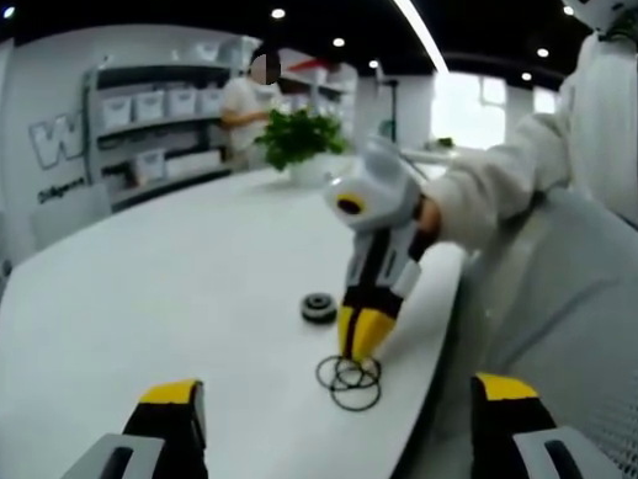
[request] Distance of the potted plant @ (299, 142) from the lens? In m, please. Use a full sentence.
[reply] In camera coordinates, the potted plant @ (299, 142) has a depth of 0.891 m.
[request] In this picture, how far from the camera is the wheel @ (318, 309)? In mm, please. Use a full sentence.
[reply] The estimated depth of the wheel @ (318, 309) from the camera is 287 mm.
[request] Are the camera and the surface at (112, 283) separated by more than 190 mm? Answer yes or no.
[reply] yes
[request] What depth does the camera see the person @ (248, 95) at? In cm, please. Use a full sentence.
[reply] The camera sees the person @ (248, 95) at a depth of 150.5 cm.
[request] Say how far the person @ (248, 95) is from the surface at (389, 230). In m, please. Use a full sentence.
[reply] In the real scene, the person @ (248, 95) and the surface at (389, 230) are separated by 1.668 m, point to point.
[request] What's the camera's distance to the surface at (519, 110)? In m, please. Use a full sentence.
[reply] In camera coordinates, the surface at (519, 110) has a depth of 3.354 m.
